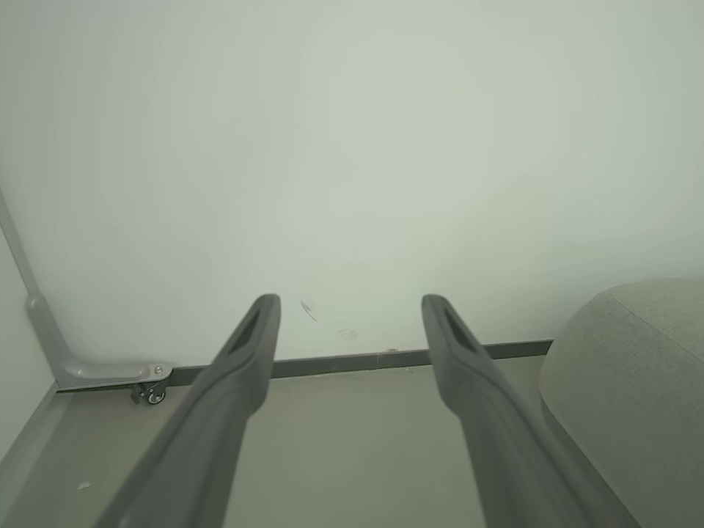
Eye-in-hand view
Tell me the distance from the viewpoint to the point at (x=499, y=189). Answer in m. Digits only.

0.702

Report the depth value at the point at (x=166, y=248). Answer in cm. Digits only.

66.1

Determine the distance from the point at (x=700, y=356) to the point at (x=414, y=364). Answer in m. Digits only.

0.547

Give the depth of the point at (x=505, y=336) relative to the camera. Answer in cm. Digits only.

89.1

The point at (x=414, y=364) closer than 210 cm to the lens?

yes

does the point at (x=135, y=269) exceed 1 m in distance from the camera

no

